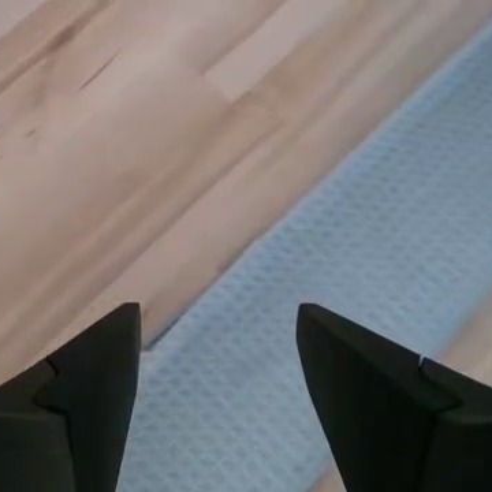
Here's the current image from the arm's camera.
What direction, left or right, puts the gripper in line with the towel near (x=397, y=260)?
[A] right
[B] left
[A] right

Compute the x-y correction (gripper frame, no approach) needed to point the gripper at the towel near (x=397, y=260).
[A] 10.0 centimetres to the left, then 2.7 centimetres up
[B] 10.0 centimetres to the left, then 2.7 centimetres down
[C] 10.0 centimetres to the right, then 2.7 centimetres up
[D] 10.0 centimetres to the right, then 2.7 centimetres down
[D] 10.0 centimetres to the right, then 2.7 centimetres down

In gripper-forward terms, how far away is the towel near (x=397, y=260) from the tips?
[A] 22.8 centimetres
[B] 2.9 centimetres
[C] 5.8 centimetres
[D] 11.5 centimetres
[D] 11.5 centimetres

